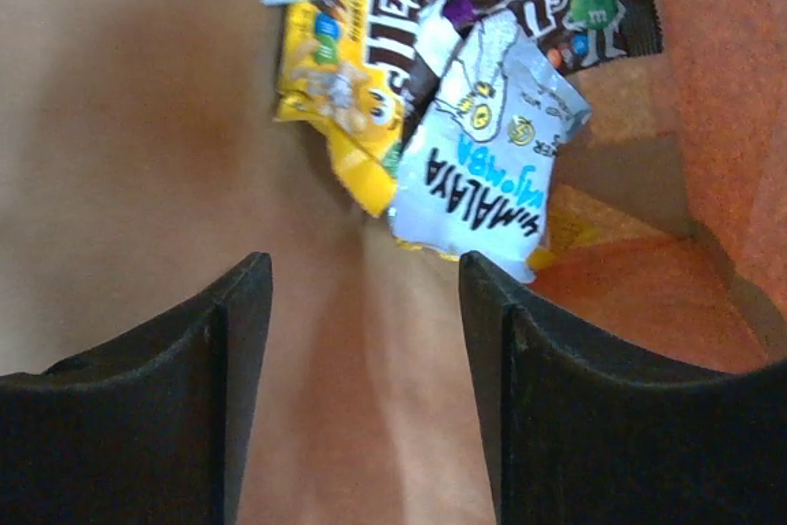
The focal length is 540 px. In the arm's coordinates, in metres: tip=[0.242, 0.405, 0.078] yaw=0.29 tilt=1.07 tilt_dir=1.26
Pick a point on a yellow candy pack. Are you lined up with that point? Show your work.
Yellow candy pack: at (349, 45)
Spot straight below the gripper: (236, 238)
Error right in the picture ≈ 0.026 m
Error up in the picture ≈ 0.067 m
Picture right, in the arm's axes = (cos(yaw), sin(yaw)) = (cos(0.29), sin(0.29)) = (0.958, 0.286)
Picture up, in the arm's axes = (-sin(yaw), cos(yaw)) = (-0.286, 0.958)
Move = error right · picture right + error up · picture up = 0.026 · (0.958, 0.286) + 0.067 · (-0.286, 0.958) = (0.006, 0.072) m
Target = tip + move = (0.242, 0.405) + (0.006, 0.072) = (0.248, 0.477) m
Length of the move = √(0.006² + 0.072²) = 0.072 m
Lined up (within 0.02 m)? 0.072 ≥ 0.02, so no
